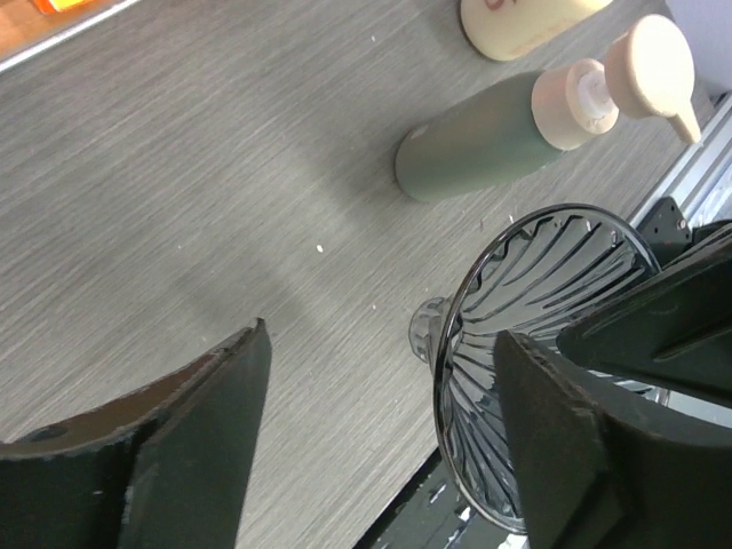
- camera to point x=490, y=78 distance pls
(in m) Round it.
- 0.44 meters
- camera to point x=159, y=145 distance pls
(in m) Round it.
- 0.32 meters
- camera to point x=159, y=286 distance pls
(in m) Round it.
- 0.32 meters
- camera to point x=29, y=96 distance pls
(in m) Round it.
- 0.30 meters
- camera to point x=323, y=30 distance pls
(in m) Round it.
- 0.37 meters
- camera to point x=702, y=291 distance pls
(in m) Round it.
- 0.16 meters
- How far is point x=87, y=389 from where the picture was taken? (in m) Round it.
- 0.31 meters
